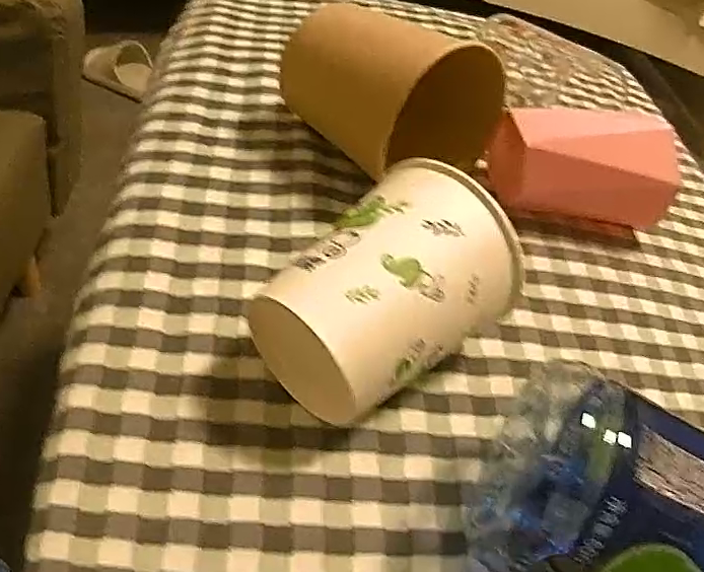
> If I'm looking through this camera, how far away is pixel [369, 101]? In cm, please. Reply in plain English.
In this image, the depth of pixel [369, 101] is roughly 26.7 cm.
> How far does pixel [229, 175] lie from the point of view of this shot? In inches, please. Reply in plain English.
The camera sees pixel [229, 175] at a depth of 11.8 in.
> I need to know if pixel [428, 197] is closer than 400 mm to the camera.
Yes
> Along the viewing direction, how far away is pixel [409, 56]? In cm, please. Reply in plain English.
Measured from the camera, pixel [409, 56] is 25.9 cm away.
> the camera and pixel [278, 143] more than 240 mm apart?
Yes
